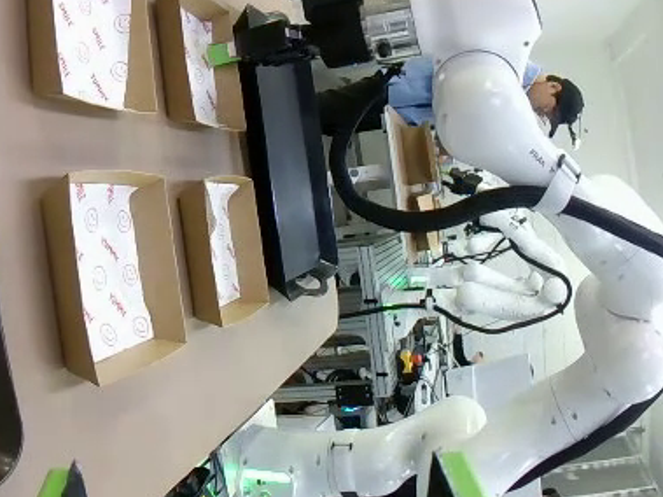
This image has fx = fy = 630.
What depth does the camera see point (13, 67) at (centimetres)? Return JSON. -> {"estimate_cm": 38.9}
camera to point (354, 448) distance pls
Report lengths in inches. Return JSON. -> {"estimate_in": 38.9}
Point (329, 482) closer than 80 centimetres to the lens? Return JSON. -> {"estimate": false}
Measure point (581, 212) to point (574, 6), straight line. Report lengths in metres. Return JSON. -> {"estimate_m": 4.088}
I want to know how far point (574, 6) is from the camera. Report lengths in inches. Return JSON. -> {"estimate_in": 158.0}
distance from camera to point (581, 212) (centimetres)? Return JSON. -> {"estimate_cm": 57.8}
